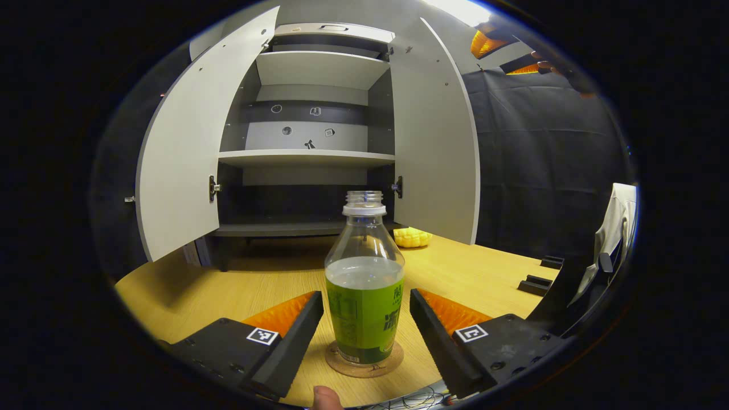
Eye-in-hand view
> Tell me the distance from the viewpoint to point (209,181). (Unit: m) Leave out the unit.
0.285
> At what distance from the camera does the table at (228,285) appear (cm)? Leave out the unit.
30.8
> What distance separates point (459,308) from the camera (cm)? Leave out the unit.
9.6
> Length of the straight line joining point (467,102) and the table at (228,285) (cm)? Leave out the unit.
65.8
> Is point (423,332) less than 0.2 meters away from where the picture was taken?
Yep.
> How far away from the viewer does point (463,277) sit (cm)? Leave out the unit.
39.3
